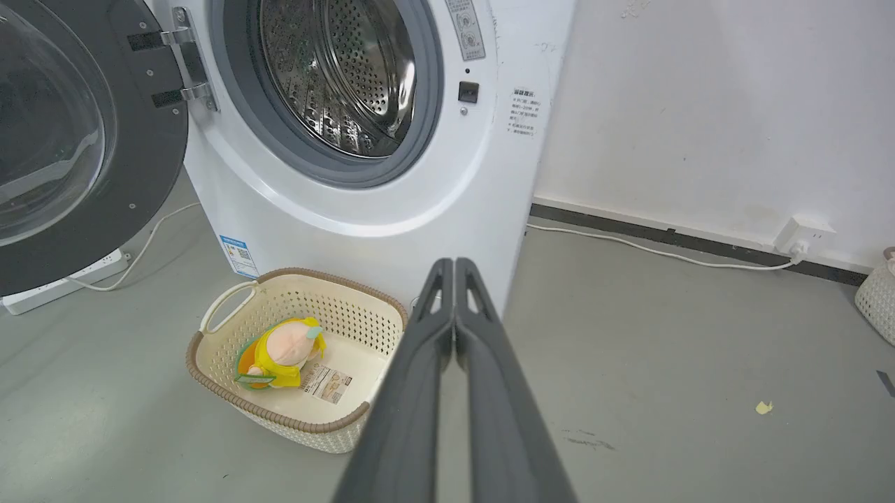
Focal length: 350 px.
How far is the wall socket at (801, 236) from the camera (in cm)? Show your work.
True span ≈ 10.9 cm
Edges: (785, 225), (821, 250)
Span in pixels = √((821 − 785)² + (250 − 225)²) = 44 px
Depth = focal length × true span ÷ span in pixels = 350 × 10.9 ÷ 44 = 86.7 cm
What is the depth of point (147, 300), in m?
0.75
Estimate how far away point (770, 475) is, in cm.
51.5
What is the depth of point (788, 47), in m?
0.64
